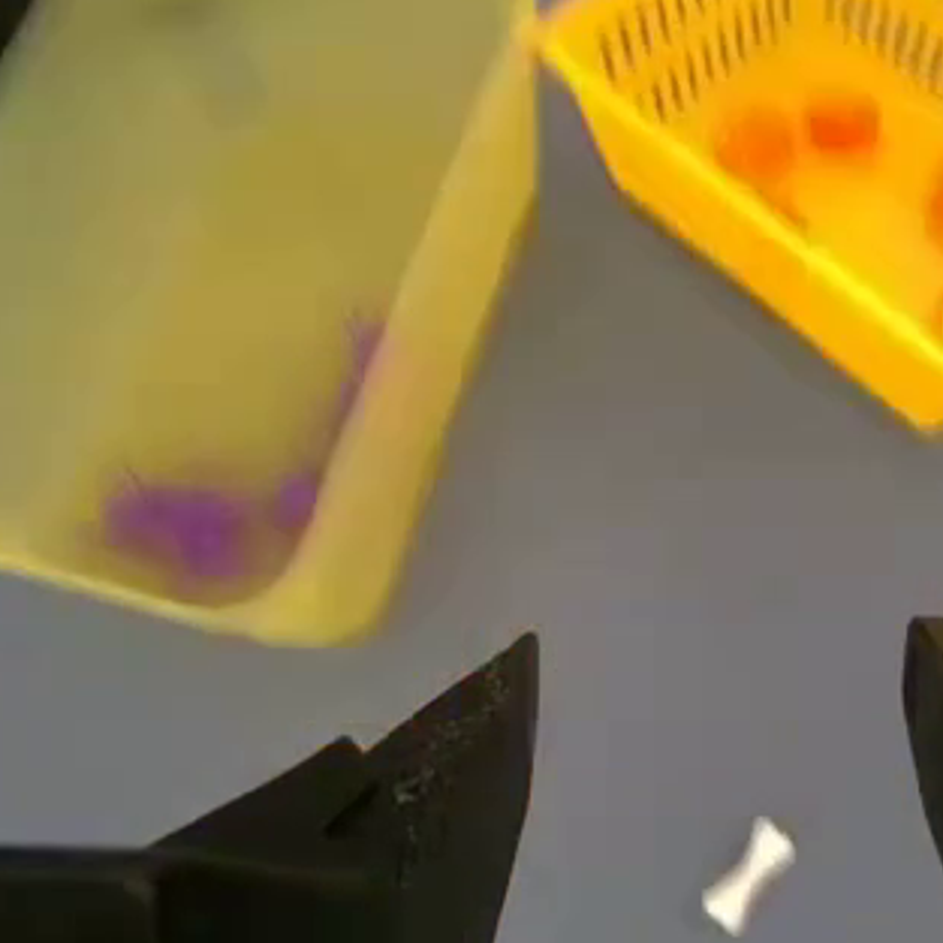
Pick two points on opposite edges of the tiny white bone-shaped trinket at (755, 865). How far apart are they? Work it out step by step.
True span ≈ 2.5 cm
Opposite edges: (717, 920), (780, 831)
Apparent span = √((780 − 717)² + (920 − 831)²) = 109 px
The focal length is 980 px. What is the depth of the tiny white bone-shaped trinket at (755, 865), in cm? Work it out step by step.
Distance from the camera = focal length × true span / apparent span = 980 × 2.5 / 109 = 22.5 cm
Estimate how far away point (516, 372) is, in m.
0.280
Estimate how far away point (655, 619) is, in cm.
25.2
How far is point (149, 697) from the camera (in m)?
0.254
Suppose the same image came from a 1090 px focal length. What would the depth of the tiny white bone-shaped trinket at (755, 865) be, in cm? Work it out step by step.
Distance from the camera = focal length × true span / apparent span = 1090 × 2.5 / 109 = 25.0 cm
